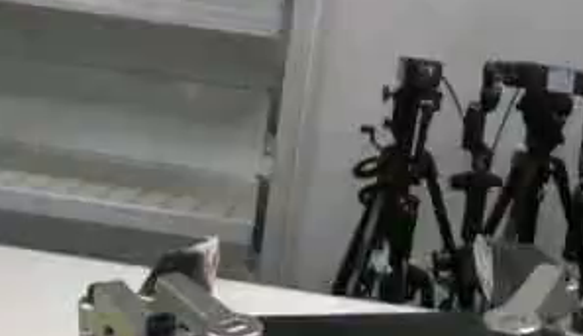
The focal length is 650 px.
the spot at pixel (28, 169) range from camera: 134 centimetres
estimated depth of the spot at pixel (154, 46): 151 centimetres
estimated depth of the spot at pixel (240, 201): 131 centimetres
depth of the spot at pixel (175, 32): 150 centimetres
